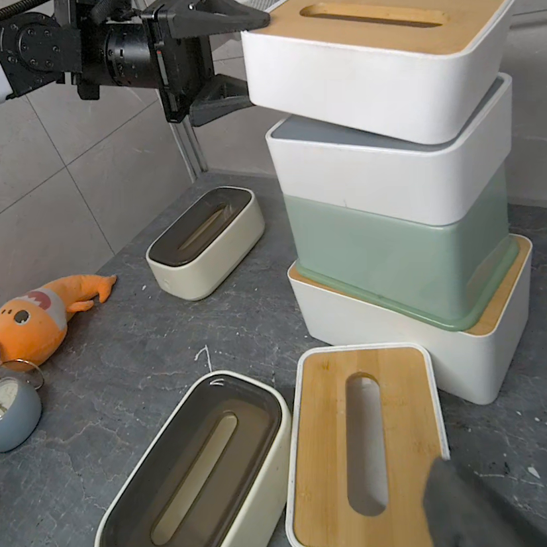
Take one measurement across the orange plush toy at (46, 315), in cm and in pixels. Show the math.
Physical span ≈ 8.3 cm
Edge pixels: (25, 294), (65, 334)
Apparent span = √((65 - 25)² + (334 - 294)²) = 57 px
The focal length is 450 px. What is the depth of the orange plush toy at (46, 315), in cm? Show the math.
Distance = focal length · physical span / apparent span = 450 · 8.3 / 57 = 65.5 cm
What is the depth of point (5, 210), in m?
0.799
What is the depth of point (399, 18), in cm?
33.5
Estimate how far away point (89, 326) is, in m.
0.730
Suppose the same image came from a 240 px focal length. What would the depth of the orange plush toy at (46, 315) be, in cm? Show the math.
Distance = focal length · physical span / apparent span = 240 · 8.3 / 57 = 34.9 cm
